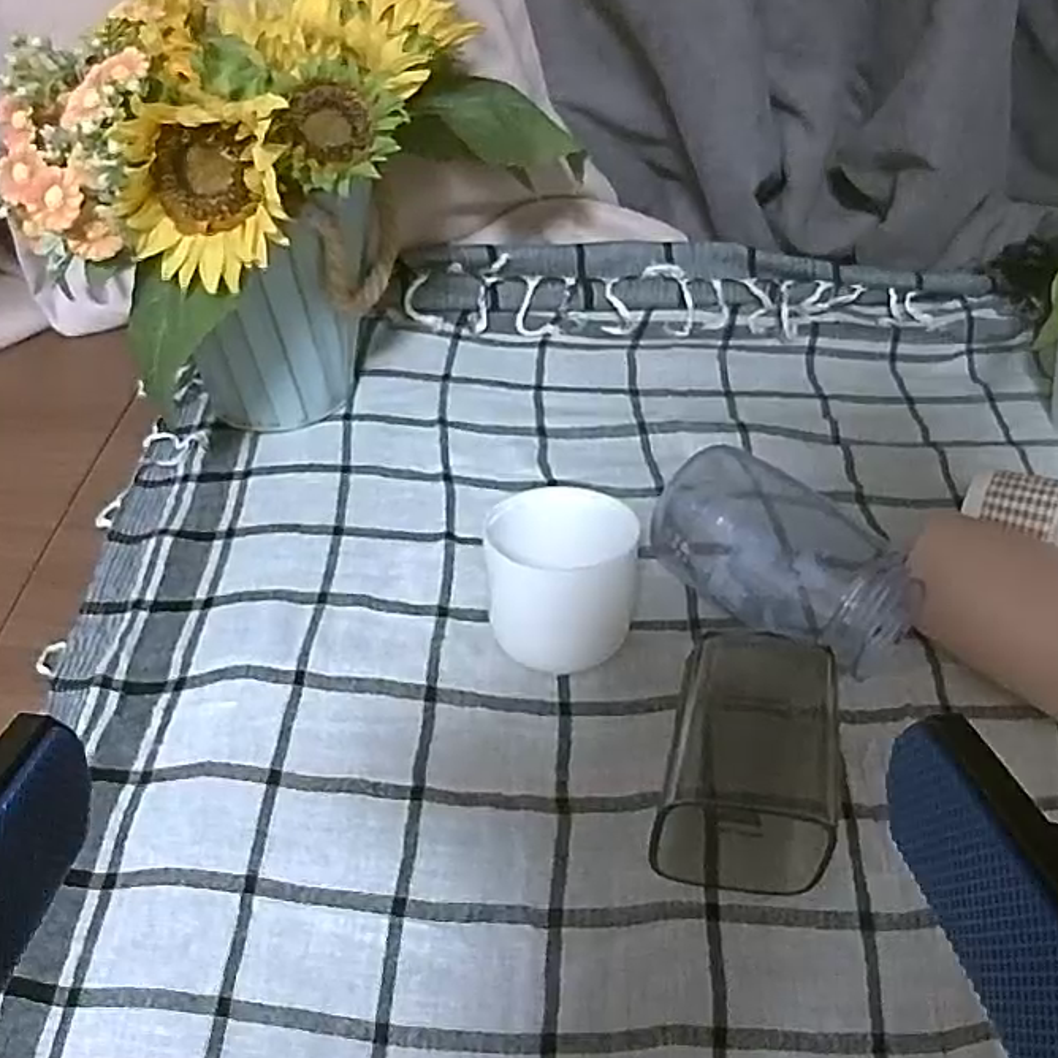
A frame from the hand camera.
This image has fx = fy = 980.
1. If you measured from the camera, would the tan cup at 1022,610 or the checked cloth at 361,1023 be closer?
The checked cloth.
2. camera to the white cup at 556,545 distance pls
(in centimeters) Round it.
Approx. 43 cm.
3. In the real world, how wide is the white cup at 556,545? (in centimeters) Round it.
Approx. 6 cm.
